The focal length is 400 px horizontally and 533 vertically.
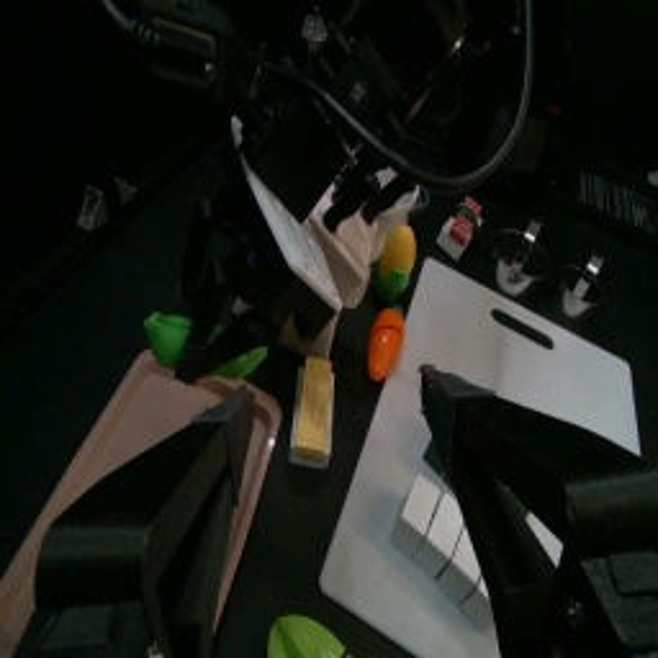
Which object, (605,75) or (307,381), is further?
(605,75)

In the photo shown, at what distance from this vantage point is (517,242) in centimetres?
60.4

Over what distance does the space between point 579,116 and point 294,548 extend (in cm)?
88.2

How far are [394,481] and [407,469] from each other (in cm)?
1.8

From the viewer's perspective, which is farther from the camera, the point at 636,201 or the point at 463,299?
the point at 636,201

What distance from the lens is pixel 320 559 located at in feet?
1.144

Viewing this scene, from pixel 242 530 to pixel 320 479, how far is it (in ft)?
0.263

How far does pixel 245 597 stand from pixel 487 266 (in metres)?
0.460

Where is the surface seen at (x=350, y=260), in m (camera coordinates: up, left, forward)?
(0.049, -0.019, 0.370)

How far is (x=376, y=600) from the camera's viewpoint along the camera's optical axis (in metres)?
0.336

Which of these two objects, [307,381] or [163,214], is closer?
[307,381]

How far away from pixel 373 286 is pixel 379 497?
218 mm

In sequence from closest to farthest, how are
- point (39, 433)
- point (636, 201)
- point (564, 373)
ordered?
1. point (39, 433)
2. point (564, 373)
3. point (636, 201)

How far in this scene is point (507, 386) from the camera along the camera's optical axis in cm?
47.8

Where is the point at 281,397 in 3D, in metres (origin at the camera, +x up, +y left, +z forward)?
(-0.052, 0.052, 0.427)

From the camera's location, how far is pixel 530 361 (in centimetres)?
50.4

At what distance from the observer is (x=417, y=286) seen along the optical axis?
1.775ft

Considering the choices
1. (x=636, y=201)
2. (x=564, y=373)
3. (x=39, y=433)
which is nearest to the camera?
(x=39, y=433)

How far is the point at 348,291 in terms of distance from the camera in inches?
15.21

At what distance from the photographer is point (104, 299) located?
45.6cm

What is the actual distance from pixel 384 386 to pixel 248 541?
0.189m

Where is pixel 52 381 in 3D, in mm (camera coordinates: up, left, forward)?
(-37, 276, 397)

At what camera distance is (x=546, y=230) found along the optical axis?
654 millimetres
